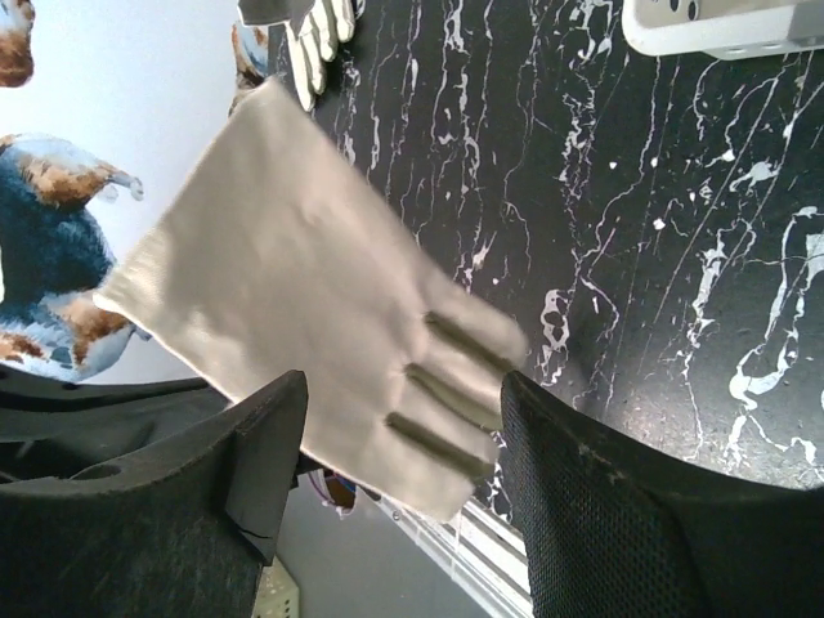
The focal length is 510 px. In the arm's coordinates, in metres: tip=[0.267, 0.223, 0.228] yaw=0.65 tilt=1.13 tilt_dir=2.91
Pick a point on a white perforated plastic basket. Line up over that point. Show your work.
White perforated plastic basket: at (725, 28)
Going straight down, the gripper lands at: (718, 329)
Gap right in the picture ≈ 0.032 m
Gap up in the picture ≈ 0.121 m
Picture right, in the arm's axes = (cos(yaw), sin(yaw)) = (cos(0.65), sin(0.65)) = (0.796, 0.605)
Picture up, in the arm's axes = (-sin(yaw), cos(yaw)) = (-0.605, 0.796)
Move = gap right · picture right + gap up · picture up = 0.032 · (0.796, 0.605) + 0.121 · (-0.605, 0.796) = (-0.048, 0.116) m
New position = tip + move = (0.267, 0.223) + (-0.048, 0.116) = (0.219, 0.339) m
Distance to move = √((-0.048)² + 0.116²) = 0.126 m
Lined up before the move (within 0.02 m)? 0.126 ≥ 0.02, so no
